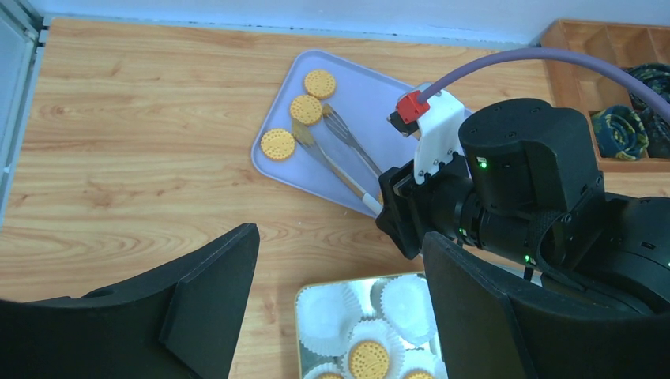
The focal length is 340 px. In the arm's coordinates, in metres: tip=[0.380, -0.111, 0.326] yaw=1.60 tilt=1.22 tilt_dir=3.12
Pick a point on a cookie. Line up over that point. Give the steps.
Cookie: at (277, 141)
Where the gripper would land: (310, 285)
Offset right in the image ≈ -0.054 m
Offset up in the image ≈ 0.197 m
Image right, in the arm's axes = (cos(yaw), sin(yaw)) = (cos(1.60), sin(1.60)) = (-0.029, 1.000)
Image up, in the arm's axes = (-sin(yaw), cos(yaw)) = (-1.000, -0.029)
Move = offset right × image right + offset up × image up = -0.054 × (-0.029, 1.000) + 0.197 × (-1.000, -0.029) = (-0.195, -0.060) m
Target = tip + move = (0.380, -0.111) + (-0.195, -0.060) = (0.185, -0.171) m
Distance to move = √((-0.195)² + (-0.060)²) = 0.204 m
Lined up already (within 0.02 m)? 0.204 ≥ 0.02, so no
